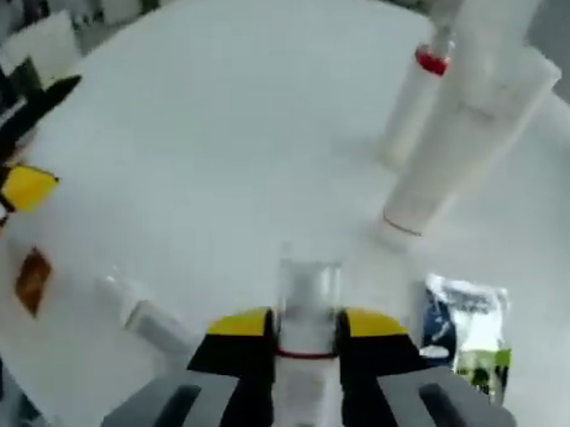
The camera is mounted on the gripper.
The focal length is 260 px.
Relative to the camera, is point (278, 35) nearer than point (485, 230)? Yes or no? no
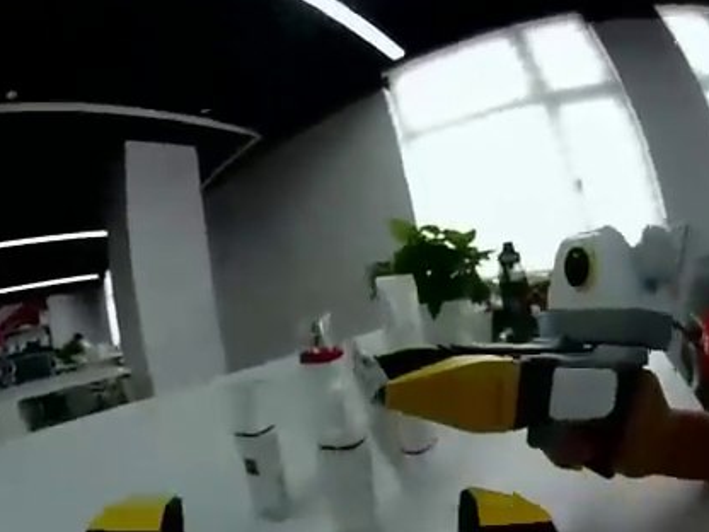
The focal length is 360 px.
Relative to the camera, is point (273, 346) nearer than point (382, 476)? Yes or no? no
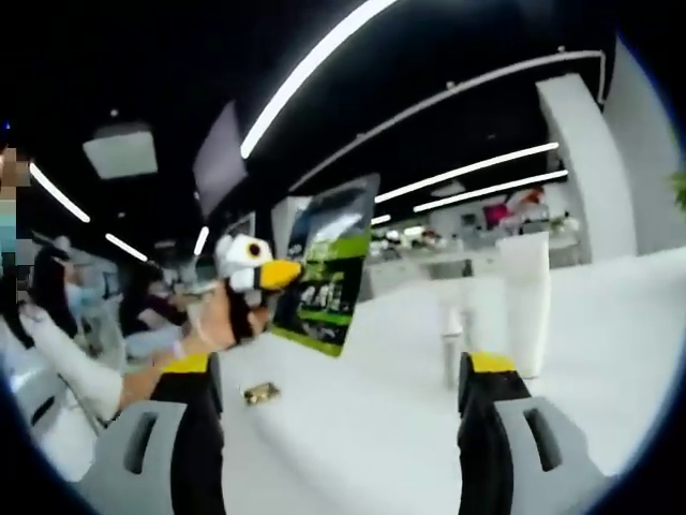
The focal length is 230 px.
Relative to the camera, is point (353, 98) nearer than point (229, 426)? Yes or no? no
